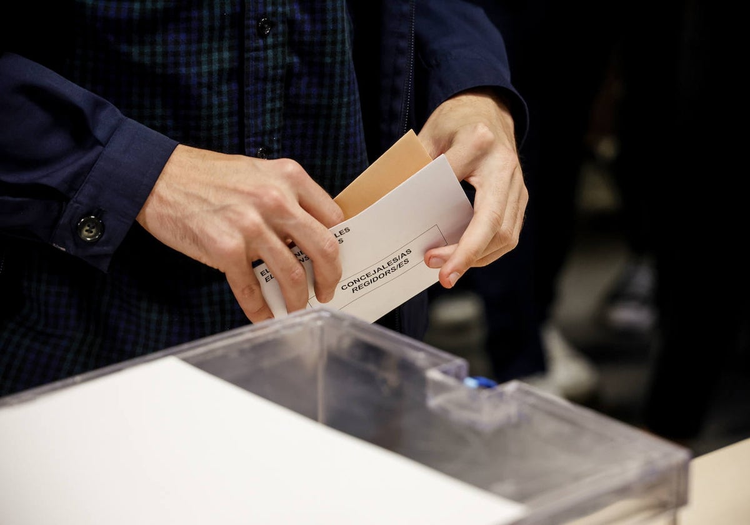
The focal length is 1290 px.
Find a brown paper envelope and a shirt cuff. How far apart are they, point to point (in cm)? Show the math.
Brown paper envelope: pixel (384, 175), depth ≈ 89.7 cm
Shirt cuff: pixel (113, 194), depth ≈ 90.1 cm
Offset across the image ≈ 19.0 cm
Depth offset = 90.1 - 89.7 = 0.4 cm
Distance = √(offset across the image² + depth offset²) = √(19.0² + 0.4²) = 19.0 cm
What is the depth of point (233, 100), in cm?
97.5
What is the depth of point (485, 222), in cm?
91.5
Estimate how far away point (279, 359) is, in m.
0.733
